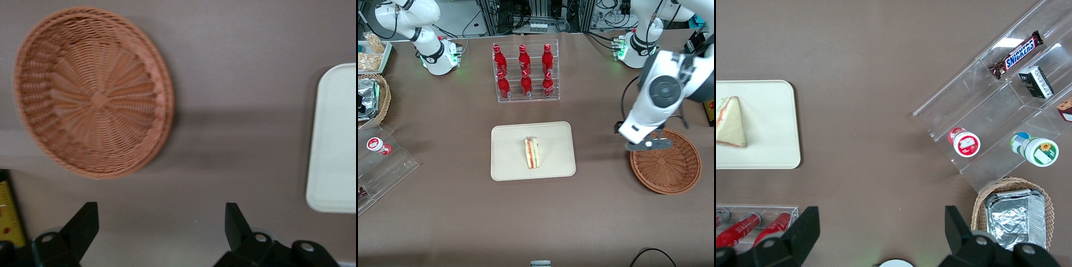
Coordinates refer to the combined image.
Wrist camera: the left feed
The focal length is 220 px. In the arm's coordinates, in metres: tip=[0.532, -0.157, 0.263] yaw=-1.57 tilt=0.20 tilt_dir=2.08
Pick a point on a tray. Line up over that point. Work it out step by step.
Tray: pixel (334, 140)
Where the gripper would land: (195, 128)
Offset right in the picture ≈ 0.242 m
Offset up in the picture ≈ -0.013 m
Picture right, in the arm's axes = (cos(yaw), sin(yaw)) = (cos(-1.57), sin(-1.57)) = (0.001, -1.000)
Picture up, in the arm's axes = (-sin(yaw), cos(yaw)) = (1.000, 0.001)
Move = offset right · picture right + offset up · picture up = 0.242 · (0.001, -1.000) + (-0.013) · (1.000, 0.001) = (-0.013, -0.242) m
Goal = tip + move = (0.532, -0.157) + (-0.013, -0.242) = (0.519, -0.399) m
Length of the move = √((-0.013)² + (-0.242)²) = 0.242 m
Already lined up (within 0.02 m)? 0.242 ≥ 0.02, so no
